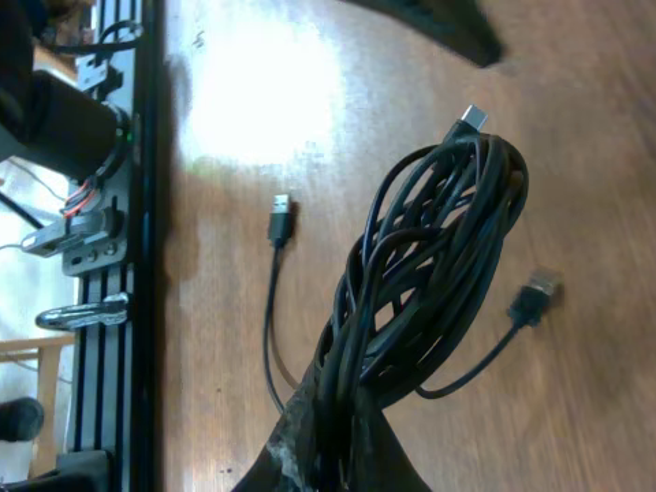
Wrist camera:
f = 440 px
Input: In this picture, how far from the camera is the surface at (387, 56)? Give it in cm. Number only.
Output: 29
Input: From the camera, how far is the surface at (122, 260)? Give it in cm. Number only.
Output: 32
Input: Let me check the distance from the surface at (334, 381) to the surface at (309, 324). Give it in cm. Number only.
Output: 18
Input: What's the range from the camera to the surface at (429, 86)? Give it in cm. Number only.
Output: 27
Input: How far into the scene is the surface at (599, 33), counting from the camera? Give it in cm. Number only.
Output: 23
